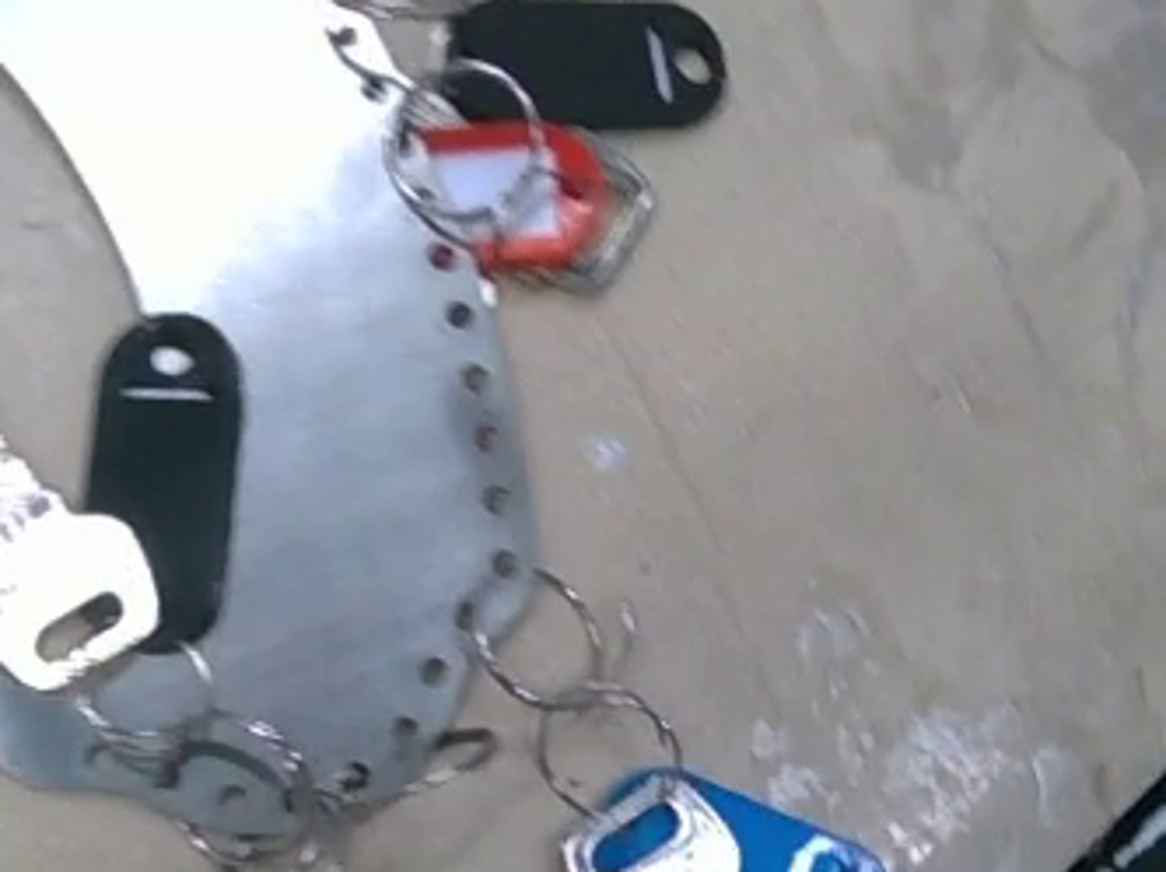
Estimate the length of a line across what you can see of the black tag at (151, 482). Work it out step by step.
Real size ≈ 2.2 cm
Endpoints: (88, 474), (237, 493)
Apparent size = √((237 − 88)² + (493 − 474)²) = 150 px
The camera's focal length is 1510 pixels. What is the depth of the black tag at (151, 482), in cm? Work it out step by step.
Depth = focal length × real size ÷ apparent size = 1510 × 2.2 ÷ 150 = 22.1 cm
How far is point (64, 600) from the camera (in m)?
0.215
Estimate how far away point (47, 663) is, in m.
0.214
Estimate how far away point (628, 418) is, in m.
0.236
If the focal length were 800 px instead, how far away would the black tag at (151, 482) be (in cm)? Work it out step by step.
Depth = focal length × real size ÷ apparent size = 800 × 2.2 ÷ 150 = 11.7 cm
